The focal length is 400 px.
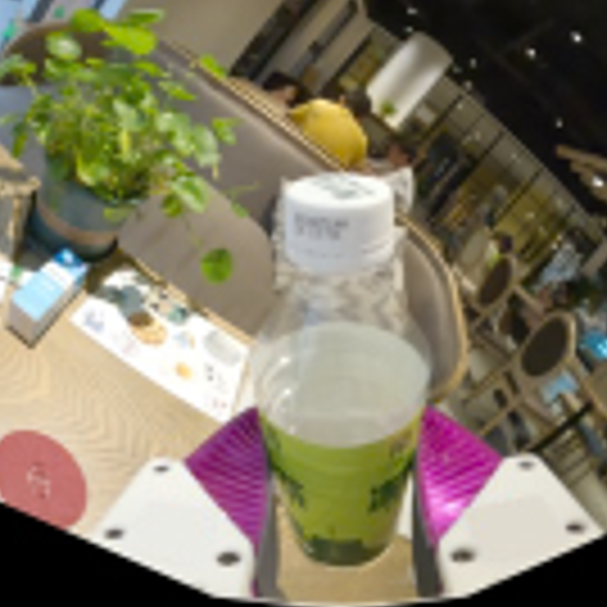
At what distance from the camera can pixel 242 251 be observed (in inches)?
47.42

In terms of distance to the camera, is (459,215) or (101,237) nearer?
(101,237)

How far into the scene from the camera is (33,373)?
0.308 metres

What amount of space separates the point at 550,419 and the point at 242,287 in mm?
2562

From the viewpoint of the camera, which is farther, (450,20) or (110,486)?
(450,20)

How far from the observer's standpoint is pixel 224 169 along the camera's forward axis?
1.310 meters

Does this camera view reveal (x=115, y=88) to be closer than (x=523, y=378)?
Yes

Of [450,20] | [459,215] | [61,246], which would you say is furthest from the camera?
[459,215]

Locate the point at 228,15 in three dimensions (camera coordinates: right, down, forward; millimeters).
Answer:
(-556, -1876, 2090)

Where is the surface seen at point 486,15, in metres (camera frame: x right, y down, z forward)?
(1.764, -2.789, 2.801)

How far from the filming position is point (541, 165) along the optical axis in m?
4.484

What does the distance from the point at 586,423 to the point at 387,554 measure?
355.9 cm

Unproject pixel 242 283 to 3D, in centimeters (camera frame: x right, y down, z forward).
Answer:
(-17.2, -5.4, 110.1)

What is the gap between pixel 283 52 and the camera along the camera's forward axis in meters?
3.821

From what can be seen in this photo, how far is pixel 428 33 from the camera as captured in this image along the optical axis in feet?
13.285

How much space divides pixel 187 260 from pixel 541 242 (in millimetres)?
5207

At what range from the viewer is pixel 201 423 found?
414 millimetres

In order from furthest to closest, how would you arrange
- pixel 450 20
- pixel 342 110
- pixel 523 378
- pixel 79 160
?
pixel 450 20 → pixel 523 378 → pixel 342 110 → pixel 79 160

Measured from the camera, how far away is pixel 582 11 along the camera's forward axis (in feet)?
5.427

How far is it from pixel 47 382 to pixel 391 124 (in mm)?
4893

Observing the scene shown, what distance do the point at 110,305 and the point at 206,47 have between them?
2523 millimetres

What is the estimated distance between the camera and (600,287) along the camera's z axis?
14.570 ft

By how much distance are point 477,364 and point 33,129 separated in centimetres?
377.9
